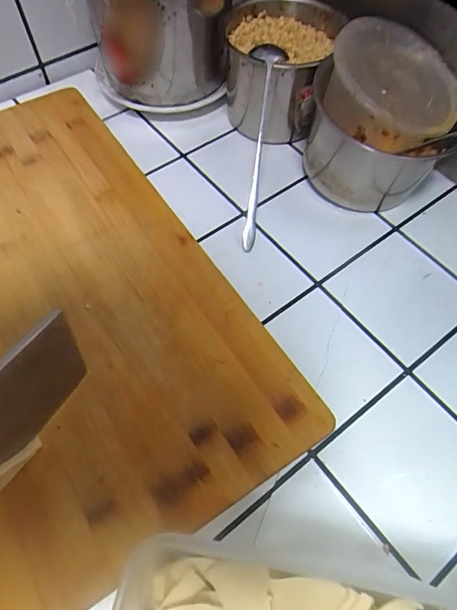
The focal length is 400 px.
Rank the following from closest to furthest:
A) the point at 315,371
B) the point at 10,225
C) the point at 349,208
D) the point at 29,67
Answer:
the point at 315,371, the point at 10,225, the point at 349,208, the point at 29,67

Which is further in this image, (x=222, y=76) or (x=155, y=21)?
(x=222, y=76)

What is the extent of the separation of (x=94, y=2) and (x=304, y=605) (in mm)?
495

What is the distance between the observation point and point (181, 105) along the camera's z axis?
1.435ft

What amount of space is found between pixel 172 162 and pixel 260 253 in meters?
0.144

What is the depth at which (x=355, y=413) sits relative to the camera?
29.1cm

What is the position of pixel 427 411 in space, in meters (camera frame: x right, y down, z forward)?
(0.147, 0.079, 0.297)

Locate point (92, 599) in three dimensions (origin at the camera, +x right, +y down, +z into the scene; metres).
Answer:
(-0.077, 0.166, 0.218)

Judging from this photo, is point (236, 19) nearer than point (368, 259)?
No

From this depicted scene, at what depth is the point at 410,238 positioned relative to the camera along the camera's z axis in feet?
1.237

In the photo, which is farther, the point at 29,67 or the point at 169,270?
the point at 29,67

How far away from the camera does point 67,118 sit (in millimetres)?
412

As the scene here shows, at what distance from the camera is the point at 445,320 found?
1.086 ft

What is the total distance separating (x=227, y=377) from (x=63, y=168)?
25.3 centimetres

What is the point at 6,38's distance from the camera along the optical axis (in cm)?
43.4

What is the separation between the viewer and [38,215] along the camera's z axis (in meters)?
0.348

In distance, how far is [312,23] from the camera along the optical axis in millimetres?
425

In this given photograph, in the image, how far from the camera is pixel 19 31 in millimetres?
424

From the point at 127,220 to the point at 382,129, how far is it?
22.2cm

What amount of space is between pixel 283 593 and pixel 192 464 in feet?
0.284

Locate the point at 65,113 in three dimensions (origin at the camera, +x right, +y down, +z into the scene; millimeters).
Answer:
(-167, -195, 416)

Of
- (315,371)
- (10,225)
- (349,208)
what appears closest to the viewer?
(315,371)

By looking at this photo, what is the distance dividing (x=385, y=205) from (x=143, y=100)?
0.269 m
